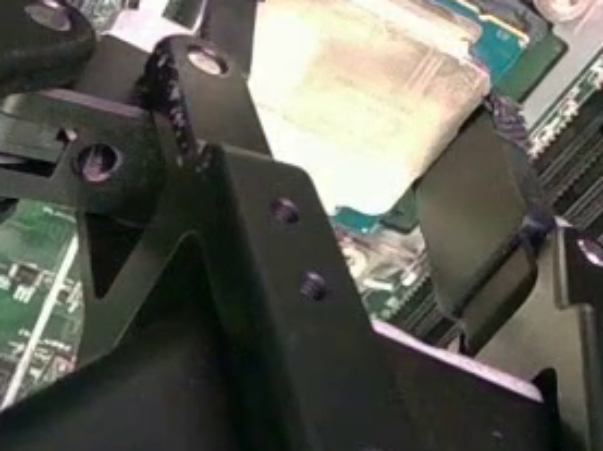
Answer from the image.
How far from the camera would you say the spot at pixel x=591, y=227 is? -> ~17.9 cm
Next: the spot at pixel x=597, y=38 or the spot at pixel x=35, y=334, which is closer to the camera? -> the spot at pixel x=597, y=38
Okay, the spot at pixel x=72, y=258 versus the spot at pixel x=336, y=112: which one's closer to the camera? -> the spot at pixel x=336, y=112
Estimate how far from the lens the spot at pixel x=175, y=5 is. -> ~14.6 cm
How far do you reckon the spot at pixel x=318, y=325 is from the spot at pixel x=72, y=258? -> ~12.6 cm
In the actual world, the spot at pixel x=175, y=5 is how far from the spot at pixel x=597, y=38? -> ~7.4 cm
